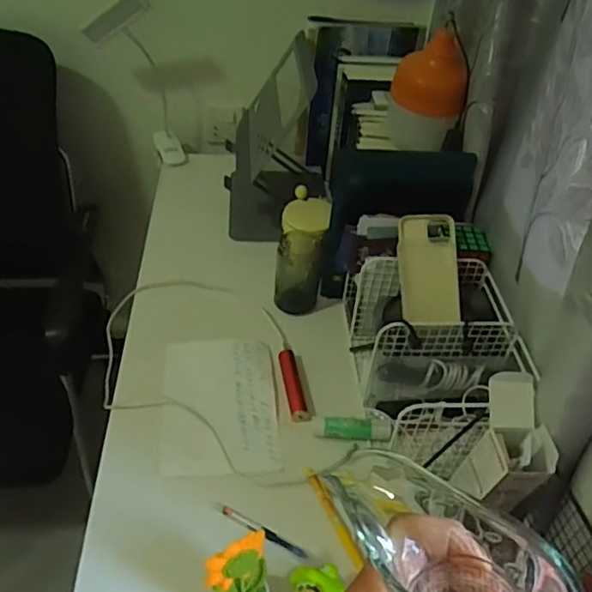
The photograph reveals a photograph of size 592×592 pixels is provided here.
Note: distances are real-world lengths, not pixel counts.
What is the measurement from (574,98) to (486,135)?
27.3cm

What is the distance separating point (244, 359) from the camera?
0.83 m

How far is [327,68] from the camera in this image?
3.700 ft

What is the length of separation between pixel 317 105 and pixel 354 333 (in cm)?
54.5

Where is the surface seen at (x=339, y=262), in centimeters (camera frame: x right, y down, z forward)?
(6.5, -5.1, 87.9)

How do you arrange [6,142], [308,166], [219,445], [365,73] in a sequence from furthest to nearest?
[6,142] → [308,166] → [365,73] → [219,445]

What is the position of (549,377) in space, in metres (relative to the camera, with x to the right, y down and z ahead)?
(0.238, 0.077, 0.546)

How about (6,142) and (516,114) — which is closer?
(516,114)

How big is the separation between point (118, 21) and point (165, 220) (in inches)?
14.48

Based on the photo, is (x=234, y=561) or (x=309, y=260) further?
(x=309, y=260)

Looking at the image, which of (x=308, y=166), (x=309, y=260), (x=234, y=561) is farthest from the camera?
(x=308, y=166)

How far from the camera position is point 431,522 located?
0.809 feet

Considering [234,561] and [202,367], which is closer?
[234,561]

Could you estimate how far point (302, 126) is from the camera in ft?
4.02

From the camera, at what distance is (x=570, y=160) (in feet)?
1.76

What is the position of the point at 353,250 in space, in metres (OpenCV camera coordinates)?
(0.086, -0.067, 0.864)

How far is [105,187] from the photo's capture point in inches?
53.23

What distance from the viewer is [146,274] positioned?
3.183 feet

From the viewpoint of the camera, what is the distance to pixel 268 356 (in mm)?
834

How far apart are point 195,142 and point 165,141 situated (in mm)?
108

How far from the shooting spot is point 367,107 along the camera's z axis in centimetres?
100.8

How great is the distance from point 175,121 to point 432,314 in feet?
2.67

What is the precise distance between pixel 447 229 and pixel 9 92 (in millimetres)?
1242
